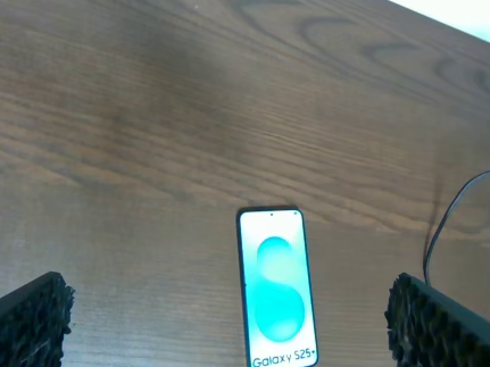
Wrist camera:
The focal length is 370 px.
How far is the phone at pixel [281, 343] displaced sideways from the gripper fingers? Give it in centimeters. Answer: right by 4.8 centimeters
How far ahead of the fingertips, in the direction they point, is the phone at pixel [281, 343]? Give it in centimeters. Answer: 17.5 centimeters
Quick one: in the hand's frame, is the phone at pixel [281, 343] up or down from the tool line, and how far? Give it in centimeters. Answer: down by 24.3 centimeters
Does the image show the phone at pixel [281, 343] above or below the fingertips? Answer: below
